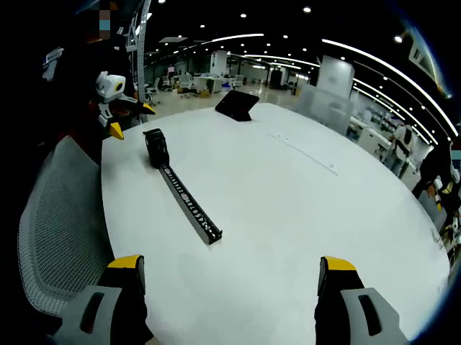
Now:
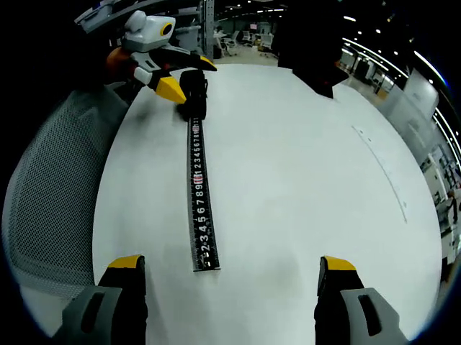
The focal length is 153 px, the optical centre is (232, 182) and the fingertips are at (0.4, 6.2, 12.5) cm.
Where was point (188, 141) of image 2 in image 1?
[166, 180]
